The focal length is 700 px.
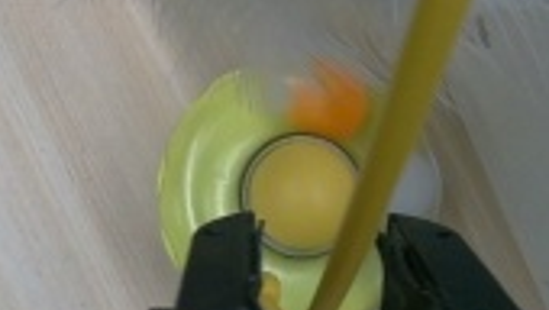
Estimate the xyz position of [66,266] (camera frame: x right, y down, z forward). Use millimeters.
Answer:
(-76, 41, 253)

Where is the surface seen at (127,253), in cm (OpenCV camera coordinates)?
(-5.4, 3.6, 25.5)

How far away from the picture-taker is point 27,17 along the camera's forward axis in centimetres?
26.0

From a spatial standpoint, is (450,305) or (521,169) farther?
(521,169)

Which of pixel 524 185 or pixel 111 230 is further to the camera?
pixel 111 230

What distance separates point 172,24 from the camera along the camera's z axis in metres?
0.264

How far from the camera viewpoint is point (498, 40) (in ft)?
0.699

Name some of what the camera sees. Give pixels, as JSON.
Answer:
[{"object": "thin yellow rod", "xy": [418, 85]}, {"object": "yellow ball", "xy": [298, 192]}]

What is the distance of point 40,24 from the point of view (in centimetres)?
26.0

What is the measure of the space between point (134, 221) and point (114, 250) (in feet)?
0.042

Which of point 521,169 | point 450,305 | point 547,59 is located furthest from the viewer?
point 521,169

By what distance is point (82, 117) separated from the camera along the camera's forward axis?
10.15 inches

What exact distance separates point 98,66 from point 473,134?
0.453 feet

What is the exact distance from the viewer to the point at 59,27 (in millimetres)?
260

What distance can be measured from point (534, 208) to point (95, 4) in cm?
17.1

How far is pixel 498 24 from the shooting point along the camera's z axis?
209 millimetres

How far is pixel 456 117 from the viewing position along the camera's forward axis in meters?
0.269
